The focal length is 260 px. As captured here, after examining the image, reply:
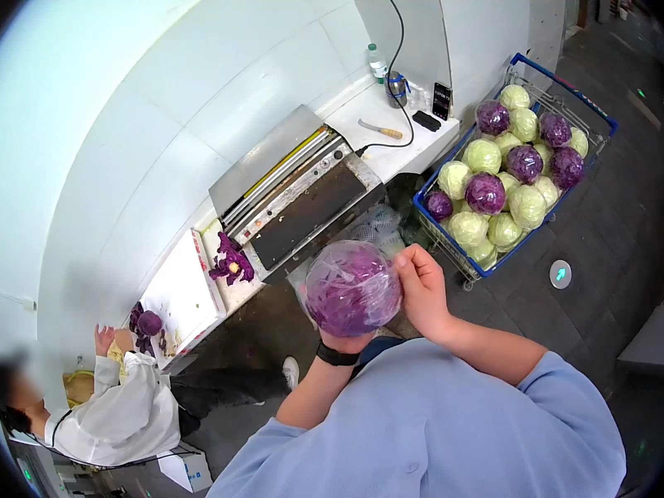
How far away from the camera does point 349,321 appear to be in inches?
10.89

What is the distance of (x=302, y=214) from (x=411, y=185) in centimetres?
80.2

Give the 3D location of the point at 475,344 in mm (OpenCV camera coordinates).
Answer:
(190, 128, 284)

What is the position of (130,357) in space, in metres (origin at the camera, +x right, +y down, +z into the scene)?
(-0.681, 0.372, 0.604)

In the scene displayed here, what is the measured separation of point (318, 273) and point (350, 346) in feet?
0.497

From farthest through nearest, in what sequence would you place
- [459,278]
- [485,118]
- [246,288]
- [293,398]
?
1. [459,278]
2. [246,288]
3. [485,118]
4. [293,398]

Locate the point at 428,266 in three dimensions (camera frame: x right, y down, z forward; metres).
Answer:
(0.121, 0.022, 0.305)

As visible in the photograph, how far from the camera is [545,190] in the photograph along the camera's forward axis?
563mm

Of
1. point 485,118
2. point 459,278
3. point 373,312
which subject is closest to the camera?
point 373,312

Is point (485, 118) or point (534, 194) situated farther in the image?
point (485, 118)

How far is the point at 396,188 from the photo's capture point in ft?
4.798

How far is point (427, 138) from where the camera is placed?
0.796m

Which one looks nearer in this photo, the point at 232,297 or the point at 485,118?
the point at 485,118

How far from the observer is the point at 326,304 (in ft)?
0.921

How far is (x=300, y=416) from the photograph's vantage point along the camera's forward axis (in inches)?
14.27

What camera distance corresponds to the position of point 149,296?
1.138 metres

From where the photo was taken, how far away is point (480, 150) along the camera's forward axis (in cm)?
65.5

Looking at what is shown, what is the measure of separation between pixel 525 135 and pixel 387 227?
77.2cm

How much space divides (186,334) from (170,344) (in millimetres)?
148

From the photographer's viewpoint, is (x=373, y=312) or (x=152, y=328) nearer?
(x=373, y=312)

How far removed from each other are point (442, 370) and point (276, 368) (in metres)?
1.543

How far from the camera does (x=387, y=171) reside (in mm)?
829

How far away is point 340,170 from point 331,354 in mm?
564
